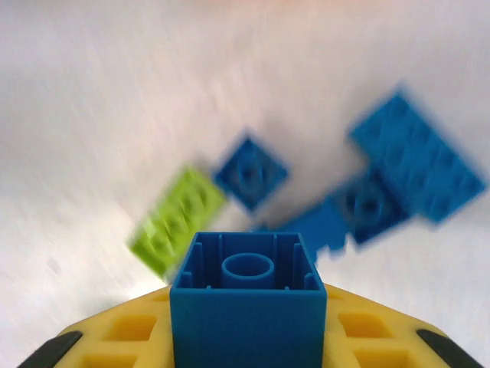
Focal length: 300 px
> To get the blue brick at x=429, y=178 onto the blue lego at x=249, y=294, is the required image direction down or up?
Down.
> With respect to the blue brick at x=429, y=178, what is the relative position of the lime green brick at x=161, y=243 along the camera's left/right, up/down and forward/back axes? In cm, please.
Left by 13.8 centimeters, down by 3.8 centimeters and forward by 3.7 centimeters.
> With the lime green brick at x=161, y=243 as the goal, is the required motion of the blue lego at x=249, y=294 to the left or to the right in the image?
Left.
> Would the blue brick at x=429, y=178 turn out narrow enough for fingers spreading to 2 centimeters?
No.
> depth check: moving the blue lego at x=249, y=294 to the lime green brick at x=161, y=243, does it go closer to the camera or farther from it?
Farther.
